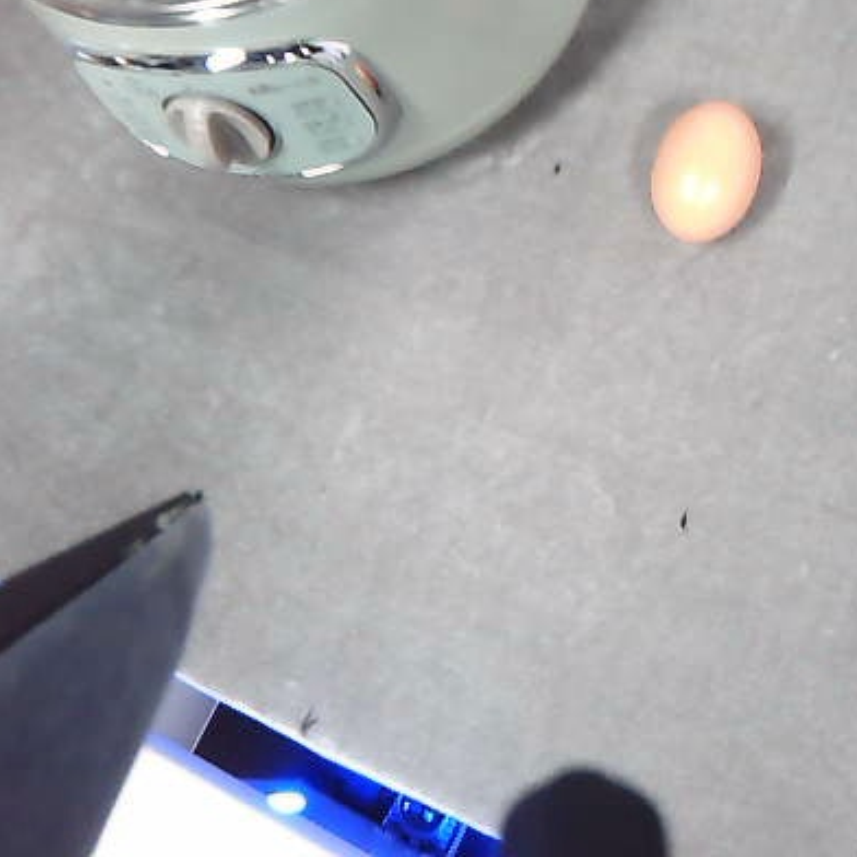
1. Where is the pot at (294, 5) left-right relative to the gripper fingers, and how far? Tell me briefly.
Should be 3.6 inches left.
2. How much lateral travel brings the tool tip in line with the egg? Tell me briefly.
Probably 2.1 inches right.
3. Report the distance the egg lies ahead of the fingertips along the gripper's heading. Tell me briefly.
About 10.4 inches.
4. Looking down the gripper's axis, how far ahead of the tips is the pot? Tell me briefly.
Around 9.0 inches to go.
